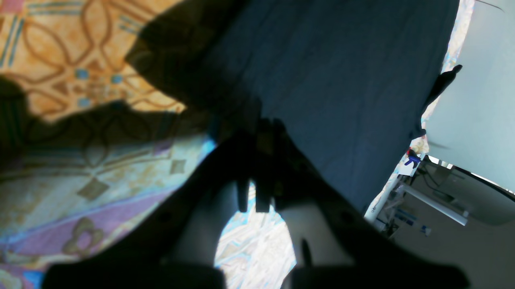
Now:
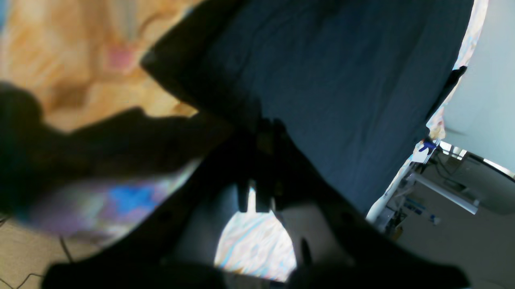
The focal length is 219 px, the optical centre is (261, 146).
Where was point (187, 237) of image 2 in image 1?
on the gripper
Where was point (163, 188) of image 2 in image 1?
hidden
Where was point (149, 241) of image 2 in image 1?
on the gripper
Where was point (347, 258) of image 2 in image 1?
on the gripper
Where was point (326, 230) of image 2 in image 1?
on the gripper
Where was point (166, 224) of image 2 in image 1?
on the gripper
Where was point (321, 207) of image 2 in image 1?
on the gripper
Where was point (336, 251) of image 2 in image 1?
on the gripper
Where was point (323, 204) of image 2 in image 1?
on the gripper
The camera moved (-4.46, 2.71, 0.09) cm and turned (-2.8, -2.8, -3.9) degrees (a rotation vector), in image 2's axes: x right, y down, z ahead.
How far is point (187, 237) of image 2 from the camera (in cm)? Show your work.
Same point in image 1: it moves with the camera, so can't triangulate
Estimated depth ≈ 6.2 cm
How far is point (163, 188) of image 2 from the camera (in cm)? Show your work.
Same point in image 1: hidden, so can't triangulate
Estimated depth ≈ 11.1 cm
